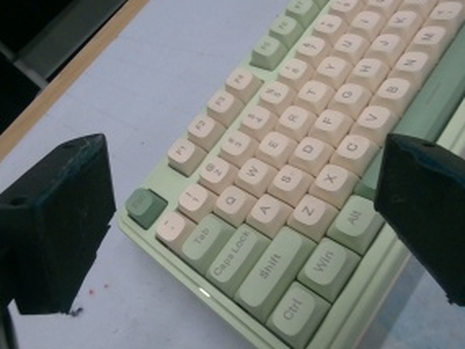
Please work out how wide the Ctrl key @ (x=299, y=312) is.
17 millimetres
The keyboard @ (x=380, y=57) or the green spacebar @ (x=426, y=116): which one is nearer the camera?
the green spacebar
